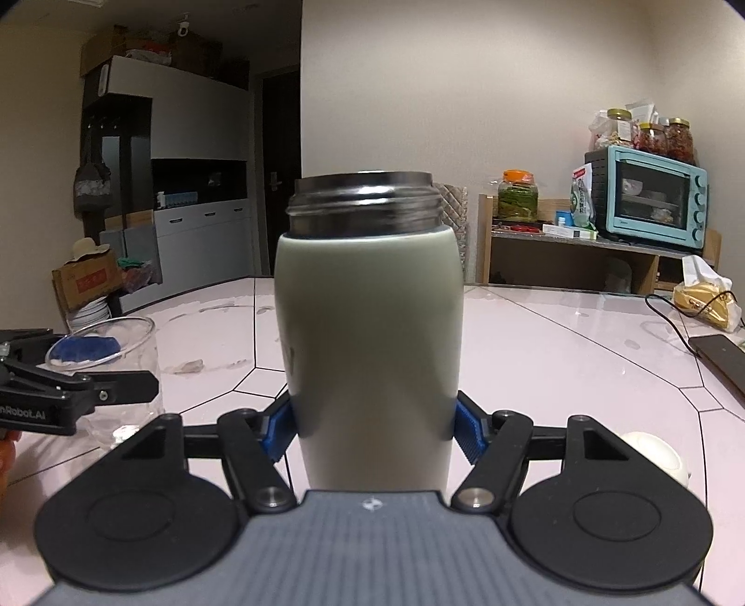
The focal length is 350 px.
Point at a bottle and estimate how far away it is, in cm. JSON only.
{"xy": [368, 274], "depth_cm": 8.1}
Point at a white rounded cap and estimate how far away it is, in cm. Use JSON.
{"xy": [653, 447], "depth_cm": 13.3}
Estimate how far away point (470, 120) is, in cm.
112.3
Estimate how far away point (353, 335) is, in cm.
8.6
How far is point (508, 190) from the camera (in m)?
1.042
